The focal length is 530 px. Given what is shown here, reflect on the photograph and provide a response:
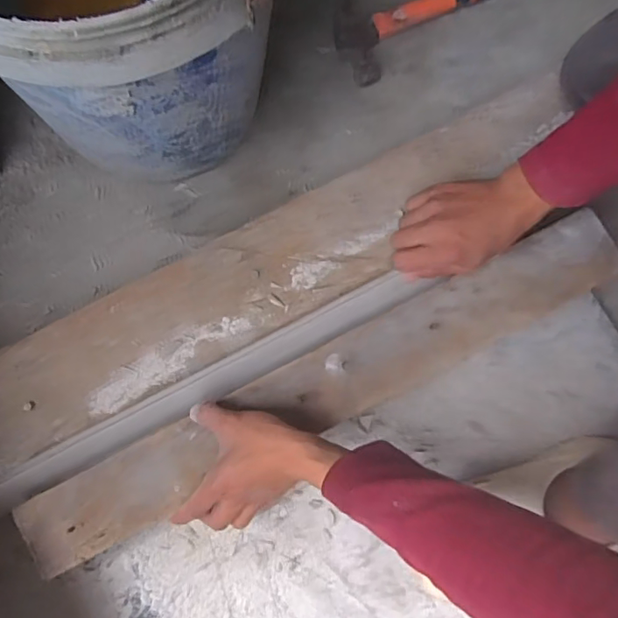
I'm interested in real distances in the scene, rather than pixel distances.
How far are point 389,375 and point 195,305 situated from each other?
8.09 inches

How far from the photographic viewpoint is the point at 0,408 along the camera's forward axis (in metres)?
0.499

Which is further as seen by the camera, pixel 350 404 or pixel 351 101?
pixel 351 101

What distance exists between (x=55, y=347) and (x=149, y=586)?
0.258m

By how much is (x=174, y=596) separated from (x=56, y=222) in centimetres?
42.5

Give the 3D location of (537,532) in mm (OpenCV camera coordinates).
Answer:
(142, 140, 353)

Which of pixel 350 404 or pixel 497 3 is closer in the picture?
pixel 350 404

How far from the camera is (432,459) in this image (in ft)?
1.898

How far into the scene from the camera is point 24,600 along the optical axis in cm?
51.6

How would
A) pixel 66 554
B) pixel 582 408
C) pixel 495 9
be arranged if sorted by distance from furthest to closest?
pixel 495 9 > pixel 582 408 > pixel 66 554

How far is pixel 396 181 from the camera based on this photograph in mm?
572

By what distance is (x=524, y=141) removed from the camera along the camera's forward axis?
1.941 feet

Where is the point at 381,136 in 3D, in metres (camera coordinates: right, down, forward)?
(0.084, -0.208, 0.639)

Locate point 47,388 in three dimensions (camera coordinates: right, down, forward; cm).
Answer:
(-26.0, 7.8, 50.5)

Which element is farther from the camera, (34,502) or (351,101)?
(351,101)

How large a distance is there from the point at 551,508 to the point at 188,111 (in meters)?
0.480

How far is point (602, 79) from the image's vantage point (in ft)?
1.701

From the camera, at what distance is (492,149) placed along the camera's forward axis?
0.588m

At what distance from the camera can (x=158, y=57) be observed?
0.331 metres

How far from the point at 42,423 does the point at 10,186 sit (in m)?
0.287

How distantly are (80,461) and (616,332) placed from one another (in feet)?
1.903

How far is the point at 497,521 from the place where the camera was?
14.46 inches

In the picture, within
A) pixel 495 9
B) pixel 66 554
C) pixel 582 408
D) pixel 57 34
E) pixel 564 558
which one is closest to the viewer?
pixel 57 34
